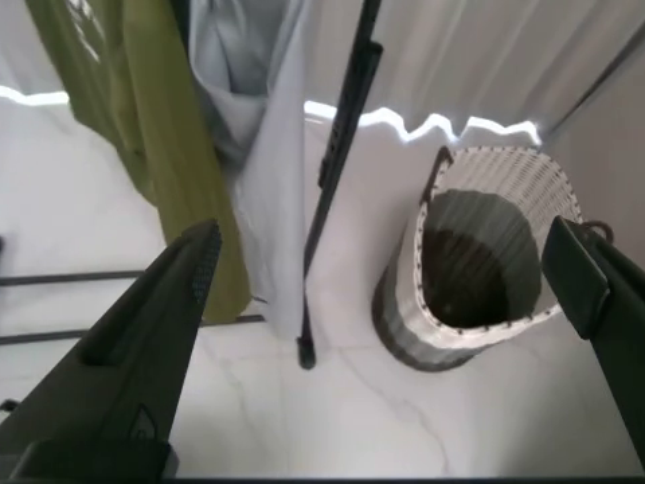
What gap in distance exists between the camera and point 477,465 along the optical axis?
3.327ft

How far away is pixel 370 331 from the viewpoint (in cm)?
114.4

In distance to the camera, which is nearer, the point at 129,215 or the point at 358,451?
the point at 358,451

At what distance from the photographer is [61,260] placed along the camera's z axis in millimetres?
1112

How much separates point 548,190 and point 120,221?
1.080m

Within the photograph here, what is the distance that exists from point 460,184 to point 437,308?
0.389 meters

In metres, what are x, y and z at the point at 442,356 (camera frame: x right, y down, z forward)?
(0.252, 0.238, 0.889)

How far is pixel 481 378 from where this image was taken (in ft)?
3.707

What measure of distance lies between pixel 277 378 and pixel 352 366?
189 millimetres

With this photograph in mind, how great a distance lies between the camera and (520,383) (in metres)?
1.140

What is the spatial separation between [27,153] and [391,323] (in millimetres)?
1101

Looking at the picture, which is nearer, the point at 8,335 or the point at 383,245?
the point at 8,335

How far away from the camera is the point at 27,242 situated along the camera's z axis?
44.08 inches

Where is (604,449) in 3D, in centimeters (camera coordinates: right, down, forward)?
(74.6, 55.0, 108.8)

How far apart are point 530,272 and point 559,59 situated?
0.806 metres

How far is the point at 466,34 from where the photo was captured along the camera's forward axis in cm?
122.5

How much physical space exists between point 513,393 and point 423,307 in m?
0.616

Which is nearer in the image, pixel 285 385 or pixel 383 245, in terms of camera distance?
pixel 285 385

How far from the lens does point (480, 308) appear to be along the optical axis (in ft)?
3.828

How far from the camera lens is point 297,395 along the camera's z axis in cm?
103.2

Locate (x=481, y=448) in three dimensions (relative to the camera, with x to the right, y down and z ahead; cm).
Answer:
(39.3, 50.7, 103.8)
